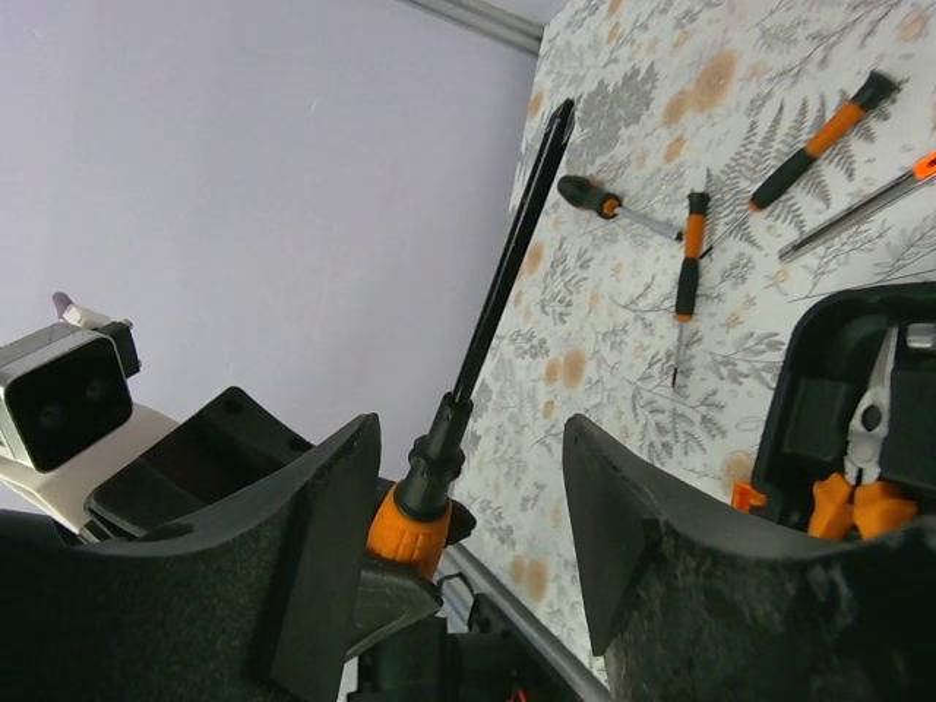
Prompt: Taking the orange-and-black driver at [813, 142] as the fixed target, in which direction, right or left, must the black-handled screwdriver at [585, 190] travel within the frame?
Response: right

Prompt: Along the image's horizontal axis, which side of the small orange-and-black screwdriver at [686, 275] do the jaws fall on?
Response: left

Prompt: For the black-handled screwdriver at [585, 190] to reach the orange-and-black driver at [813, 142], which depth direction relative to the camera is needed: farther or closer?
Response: closer

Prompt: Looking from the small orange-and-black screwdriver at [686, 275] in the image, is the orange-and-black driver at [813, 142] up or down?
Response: up

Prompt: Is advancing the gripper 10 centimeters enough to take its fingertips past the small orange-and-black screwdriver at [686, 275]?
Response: No

